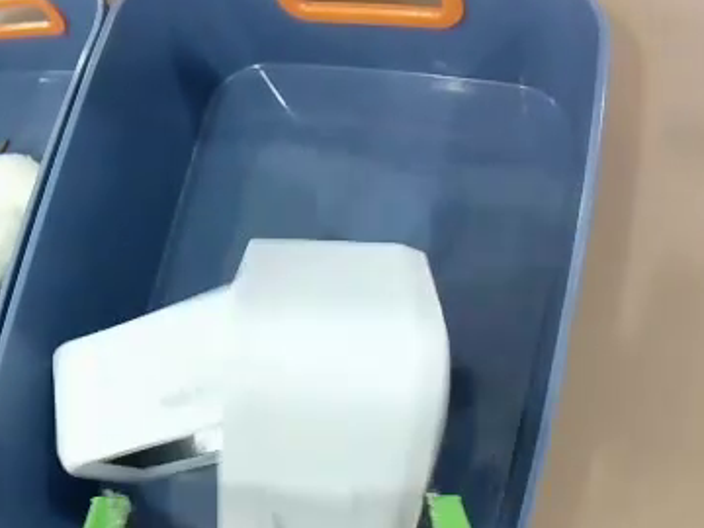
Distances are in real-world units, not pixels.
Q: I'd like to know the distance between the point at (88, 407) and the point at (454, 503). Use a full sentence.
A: The point at (88, 407) and the point at (454, 503) sit about 14.9 centimetres from each other.
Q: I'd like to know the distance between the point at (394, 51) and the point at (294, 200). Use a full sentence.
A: The point at (394, 51) and the point at (294, 200) sit about 8.4 centimetres from each other.
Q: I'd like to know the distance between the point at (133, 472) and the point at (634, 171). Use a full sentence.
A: The point at (133, 472) and the point at (634, 171) sit about 24.3 centimetres from each other.
